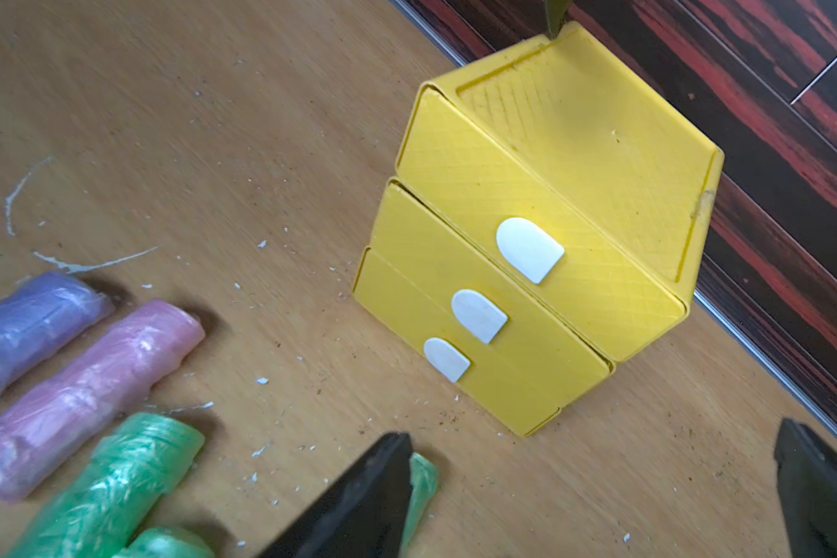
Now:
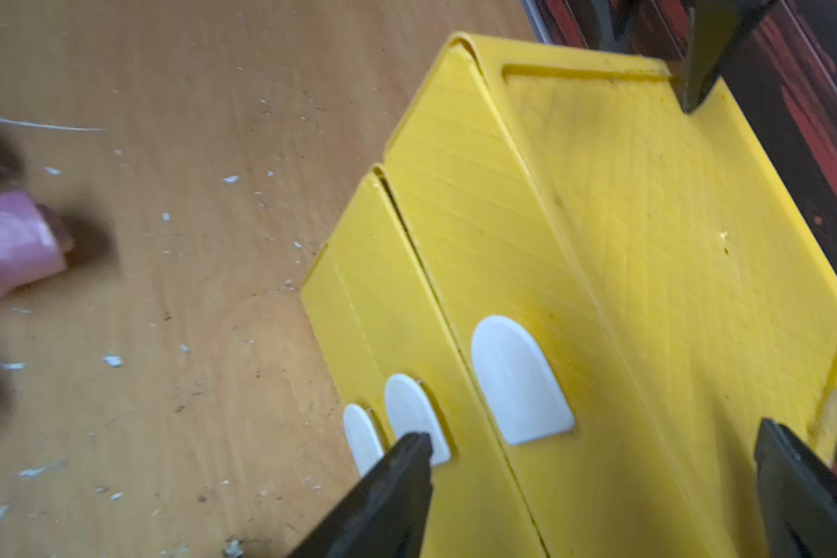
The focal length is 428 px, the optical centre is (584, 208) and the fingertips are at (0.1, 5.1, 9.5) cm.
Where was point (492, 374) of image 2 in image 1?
[515, 252]
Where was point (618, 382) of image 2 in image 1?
[575, 221]
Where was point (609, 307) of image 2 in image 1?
[561, 189]
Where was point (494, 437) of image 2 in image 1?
[526, 291]
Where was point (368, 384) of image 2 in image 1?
[435, 321]
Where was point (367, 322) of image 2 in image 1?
[419, 280]
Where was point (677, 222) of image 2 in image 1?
[583, 134]
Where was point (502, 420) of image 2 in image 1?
[529, 274]
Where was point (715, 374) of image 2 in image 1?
[628, 204]
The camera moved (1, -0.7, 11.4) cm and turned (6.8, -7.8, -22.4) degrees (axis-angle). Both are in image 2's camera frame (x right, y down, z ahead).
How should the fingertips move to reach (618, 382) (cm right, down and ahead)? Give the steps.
Match in image 1: (575, 221)
Lens distortion: small, but non-square pixels can throw off triangulation
Depth by eye ≈ 11.8 cm
Right of the camera ≈ 0.9 cm
Down from the camera ≈ 4.5 cm
Offset = (right, down, depth) - fingertips = (0.9, 4.5, 11.8) - (0.1, 5.1, 9.5) = (0.8, -0.6, 2.3) cm
Between the fingers? no
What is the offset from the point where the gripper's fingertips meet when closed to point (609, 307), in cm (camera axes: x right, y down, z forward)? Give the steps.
Match in image 1: (561, 189)
Lens distortion: small, but non-square pixels can throw off triangulation
Depth by eye ≈ 12.2 cm
Right of the camera ≈ 0.7 cm
Down from the camera ≈ 2.6 cm
Offset = (right, down, depth) - fingertips = (0.7, 2.6, 12.2) - (0.1, 5.1, 9.5) = (0.6, -2.5, 2.7) cm
Between the fingers? no
